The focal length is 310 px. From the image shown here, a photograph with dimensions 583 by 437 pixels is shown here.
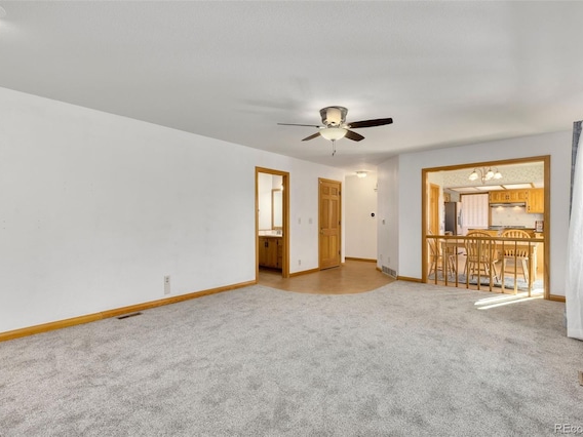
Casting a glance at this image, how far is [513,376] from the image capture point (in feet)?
7.63

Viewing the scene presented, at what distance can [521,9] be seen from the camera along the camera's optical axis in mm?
1879

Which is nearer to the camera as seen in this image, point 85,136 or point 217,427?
point 217,427

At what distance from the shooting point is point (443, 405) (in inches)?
77.8

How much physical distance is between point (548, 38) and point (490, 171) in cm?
568

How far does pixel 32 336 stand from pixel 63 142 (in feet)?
6.92

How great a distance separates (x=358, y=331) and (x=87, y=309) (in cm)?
314

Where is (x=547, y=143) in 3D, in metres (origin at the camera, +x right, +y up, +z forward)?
(3.90, 1.15, 4.63)

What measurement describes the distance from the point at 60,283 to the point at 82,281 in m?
0.22

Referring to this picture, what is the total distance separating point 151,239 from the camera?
421 cm

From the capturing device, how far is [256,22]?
6.60ft

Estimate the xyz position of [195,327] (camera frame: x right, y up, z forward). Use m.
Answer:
(-1.07, -1.22, 3.40)

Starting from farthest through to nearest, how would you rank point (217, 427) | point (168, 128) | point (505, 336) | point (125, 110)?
point (168, 128)
point (125, 110)
point (505, 336)
point (217, 427)

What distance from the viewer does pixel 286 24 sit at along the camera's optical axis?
2027mm

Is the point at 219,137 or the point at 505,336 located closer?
the point at 505,336

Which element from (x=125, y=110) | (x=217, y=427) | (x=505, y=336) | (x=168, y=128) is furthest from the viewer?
(x=168, y=128)

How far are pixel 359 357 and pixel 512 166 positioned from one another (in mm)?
7598

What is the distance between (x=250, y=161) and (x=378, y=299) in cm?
319

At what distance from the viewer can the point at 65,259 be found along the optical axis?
3448 millimetres

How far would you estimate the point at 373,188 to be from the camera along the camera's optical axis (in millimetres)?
8562

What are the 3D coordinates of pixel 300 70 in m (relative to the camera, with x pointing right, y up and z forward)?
(0.08, 1.28, 2.63)

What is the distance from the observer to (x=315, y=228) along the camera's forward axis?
23.0 feet
